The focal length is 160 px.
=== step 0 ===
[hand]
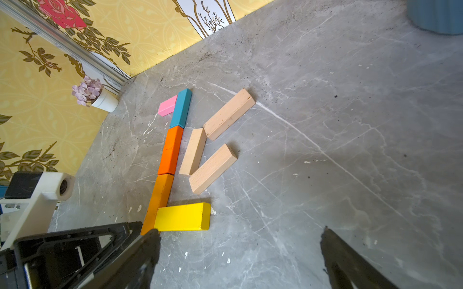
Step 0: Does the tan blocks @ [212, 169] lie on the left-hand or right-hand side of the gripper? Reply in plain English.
For alignment with the tan blocks @ [212, 169], the direction of travel is left.
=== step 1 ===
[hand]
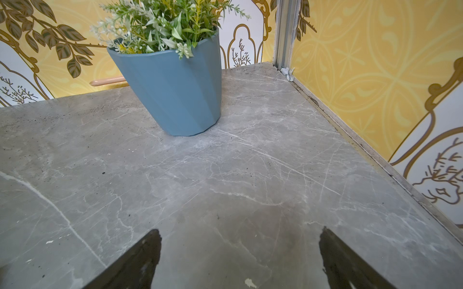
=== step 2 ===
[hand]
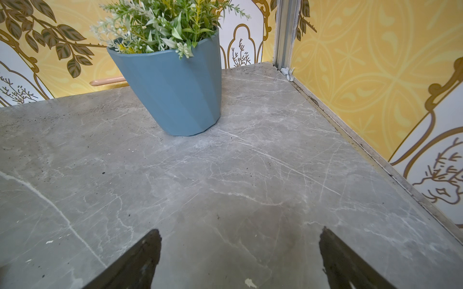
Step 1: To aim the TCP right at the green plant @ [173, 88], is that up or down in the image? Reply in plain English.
In the camera picture, the vertical way to aim at the green plant @ [173, 88] is up.
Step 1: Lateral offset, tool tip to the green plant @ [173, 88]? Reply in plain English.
For the fingers to line up with the green plant @ [173, 88], the hand should shift 79 millimetres to the left.
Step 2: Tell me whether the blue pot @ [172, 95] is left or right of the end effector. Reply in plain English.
To reach the blue pot @ [172, 95], the hand has to go left.
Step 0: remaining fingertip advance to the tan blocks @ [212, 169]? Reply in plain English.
The forward offset of the tan blocks @ [212, 169] from the gripper's fingertips along the gripper's axis is 125 millimetres.
